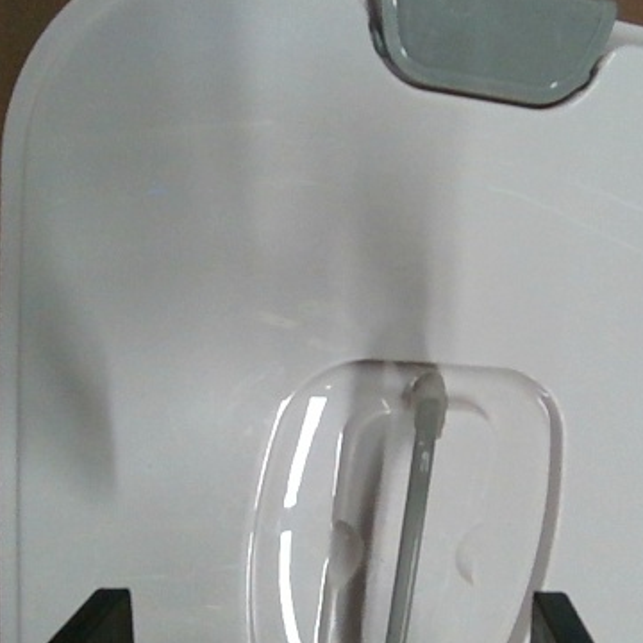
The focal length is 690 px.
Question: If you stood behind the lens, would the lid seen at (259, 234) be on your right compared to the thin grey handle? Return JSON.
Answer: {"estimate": "no"}

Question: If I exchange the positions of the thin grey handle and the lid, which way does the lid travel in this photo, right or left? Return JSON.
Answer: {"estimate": "right"}

